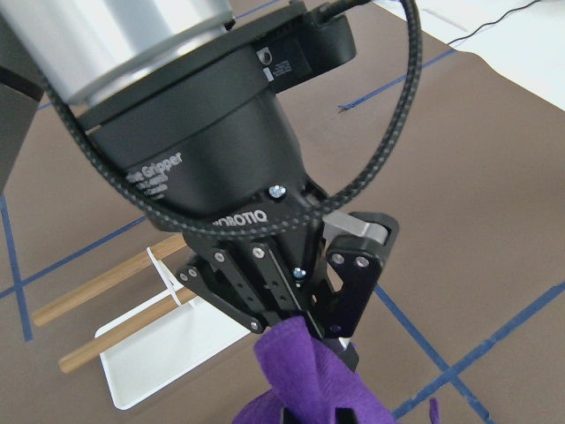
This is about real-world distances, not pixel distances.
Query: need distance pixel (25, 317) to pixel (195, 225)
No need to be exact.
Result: It's about 52 centimeters.
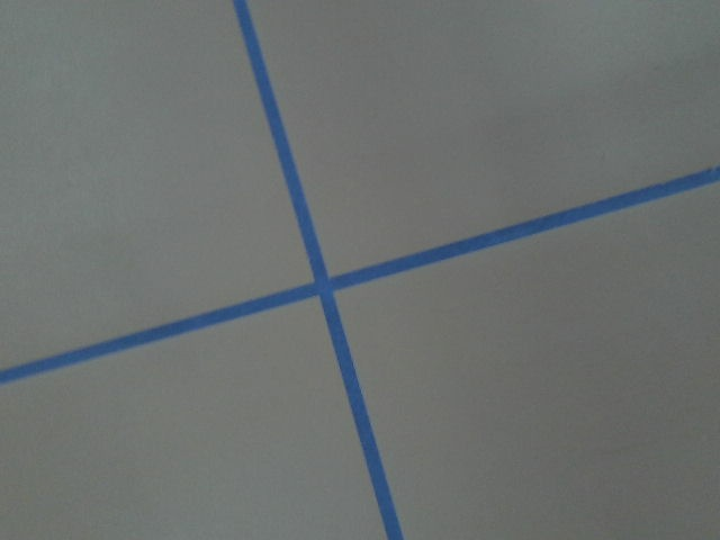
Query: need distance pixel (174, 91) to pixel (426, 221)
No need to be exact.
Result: It's about 21 centimeters.
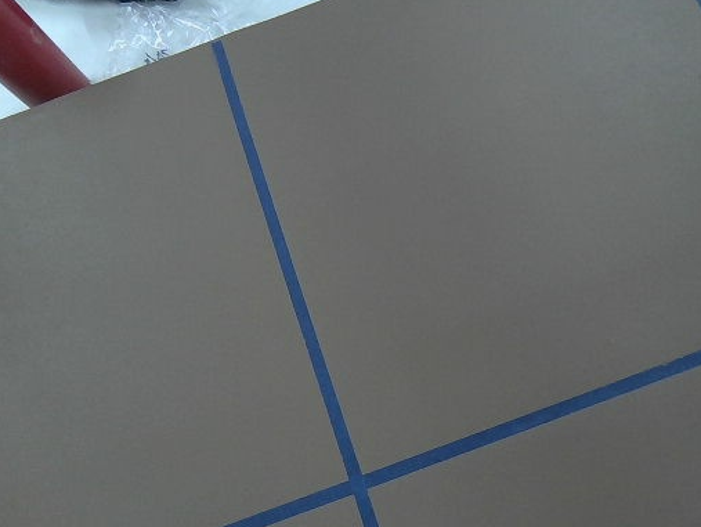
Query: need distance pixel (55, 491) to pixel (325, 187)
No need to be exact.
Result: It's about 31 centimeters.
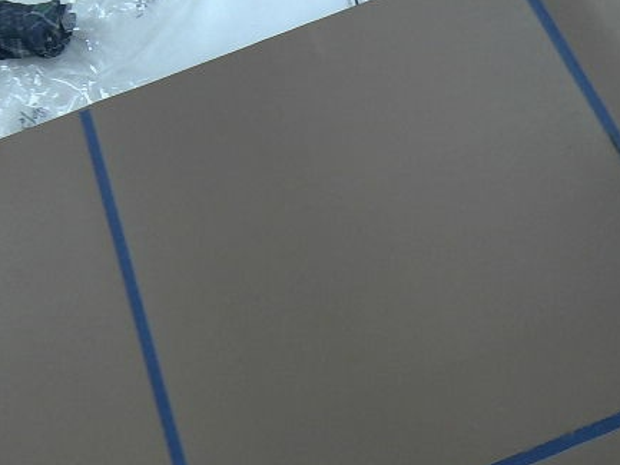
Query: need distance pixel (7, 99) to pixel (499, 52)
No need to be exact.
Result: It's about 49 centimeters.
